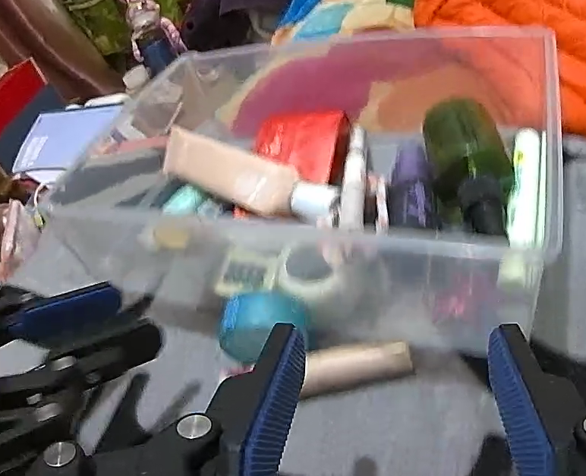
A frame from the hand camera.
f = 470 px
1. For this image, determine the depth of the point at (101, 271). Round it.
I'd estimate 11 in.
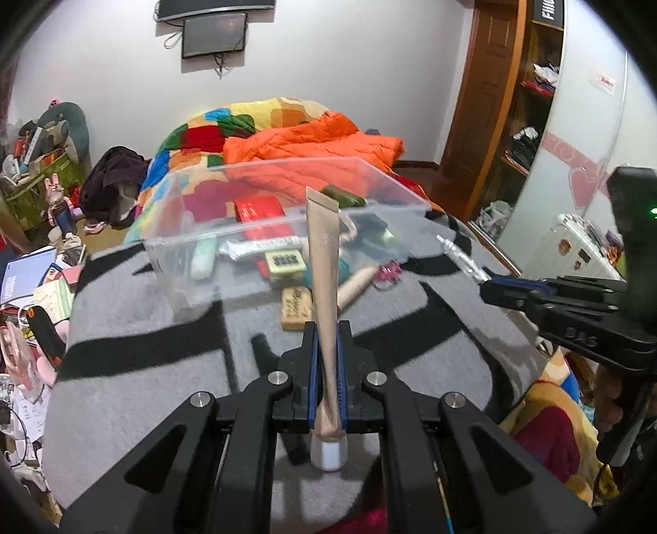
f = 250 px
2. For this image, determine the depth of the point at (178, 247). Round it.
I'd estimate 6 in.
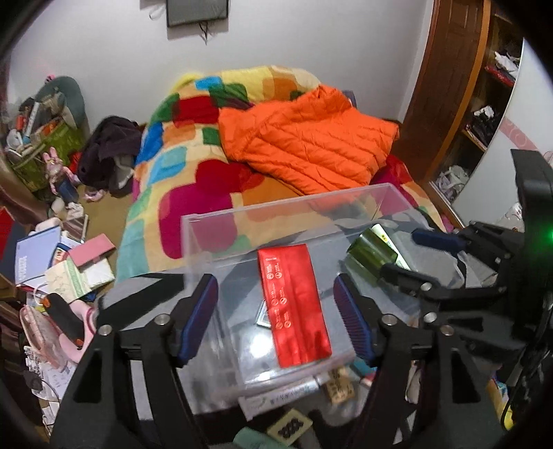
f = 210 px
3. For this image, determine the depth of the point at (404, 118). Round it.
I'd estimate 75 in.
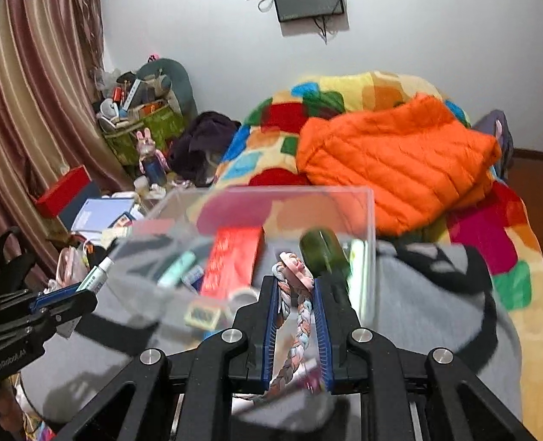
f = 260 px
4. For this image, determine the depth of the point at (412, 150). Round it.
I'd estimate 18 in.
